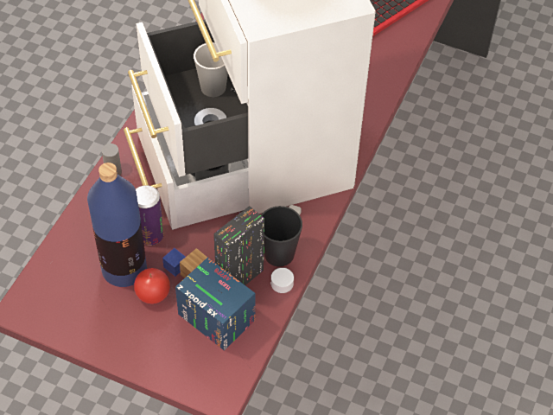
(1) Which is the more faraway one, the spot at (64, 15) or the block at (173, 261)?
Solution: The spot at (64, 15)
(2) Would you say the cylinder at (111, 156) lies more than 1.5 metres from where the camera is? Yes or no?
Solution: Yes
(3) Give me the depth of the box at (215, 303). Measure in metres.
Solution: 2.03 metres
